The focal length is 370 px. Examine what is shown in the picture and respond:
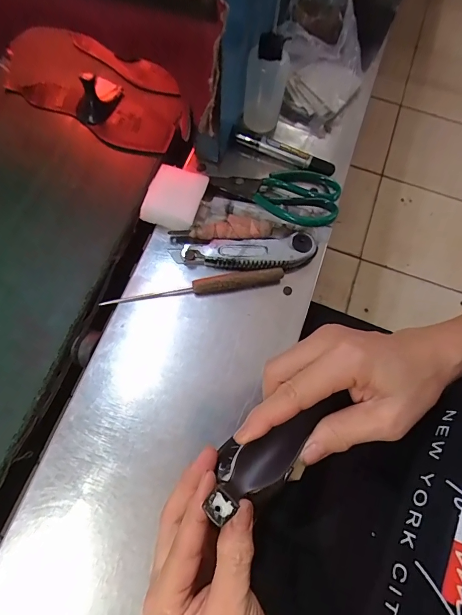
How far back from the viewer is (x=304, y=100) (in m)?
0.50

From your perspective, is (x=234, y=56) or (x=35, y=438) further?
(x=234, y=56)

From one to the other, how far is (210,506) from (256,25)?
482mm

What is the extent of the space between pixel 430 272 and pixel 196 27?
1.22 metres

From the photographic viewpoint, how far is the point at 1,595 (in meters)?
0.30

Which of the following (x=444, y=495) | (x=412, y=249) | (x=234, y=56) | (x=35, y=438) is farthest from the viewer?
(x=412, y=249)

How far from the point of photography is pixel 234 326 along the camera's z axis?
40.1cm

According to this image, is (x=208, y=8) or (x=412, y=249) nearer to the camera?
(x=208, y=8)

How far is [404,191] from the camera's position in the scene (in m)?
1.40

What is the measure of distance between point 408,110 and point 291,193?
1488mm

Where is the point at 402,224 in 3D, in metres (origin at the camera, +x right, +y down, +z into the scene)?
(0.636, -0.307, 1.359)

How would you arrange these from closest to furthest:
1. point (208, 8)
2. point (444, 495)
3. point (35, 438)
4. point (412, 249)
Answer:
point (444, 495)
point (208, 8)
point (35, 438)
point (412, 249)

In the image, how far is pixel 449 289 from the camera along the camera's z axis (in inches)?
50.22

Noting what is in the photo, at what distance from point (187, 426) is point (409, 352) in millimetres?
219

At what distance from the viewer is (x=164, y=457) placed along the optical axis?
13.78 inches

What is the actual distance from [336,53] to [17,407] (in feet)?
1.84

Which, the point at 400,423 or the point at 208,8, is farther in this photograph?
the point at 208,8

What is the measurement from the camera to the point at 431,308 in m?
1.27

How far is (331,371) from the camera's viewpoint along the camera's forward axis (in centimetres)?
22.5

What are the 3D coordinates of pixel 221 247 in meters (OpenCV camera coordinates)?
(-0.010, -0.067, 0.408)

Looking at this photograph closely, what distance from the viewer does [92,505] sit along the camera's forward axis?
33.1cm

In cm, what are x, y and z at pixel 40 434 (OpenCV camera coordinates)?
(-19.4, 13.0, 37.3)

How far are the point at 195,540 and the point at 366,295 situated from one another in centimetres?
118.3
